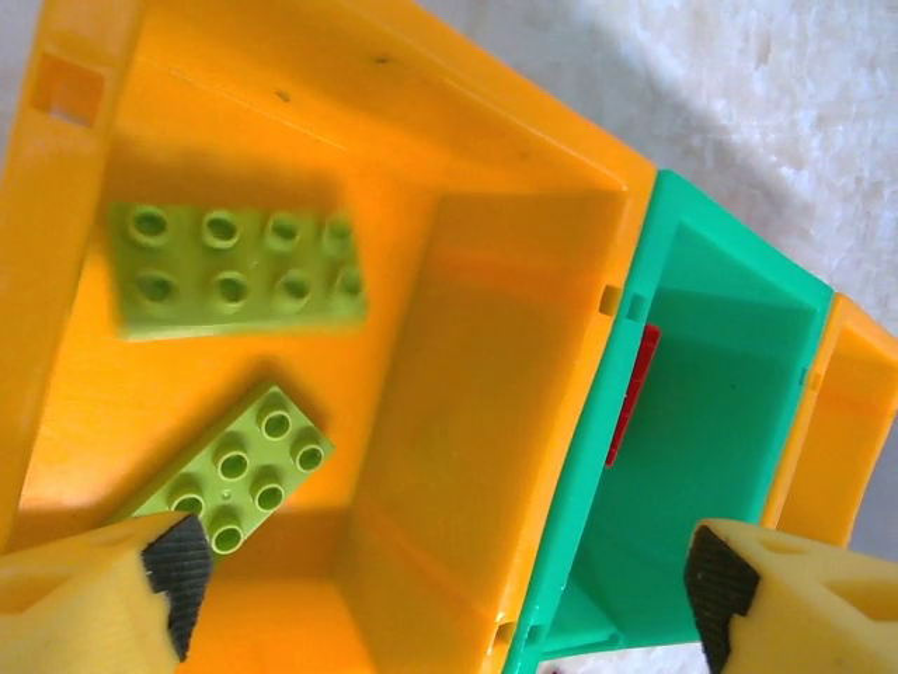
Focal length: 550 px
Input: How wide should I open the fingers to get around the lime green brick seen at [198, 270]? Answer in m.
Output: 0.031 m
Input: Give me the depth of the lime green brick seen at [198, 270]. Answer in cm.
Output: 14.0 cm
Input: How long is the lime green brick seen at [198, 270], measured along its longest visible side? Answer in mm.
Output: 62 mm
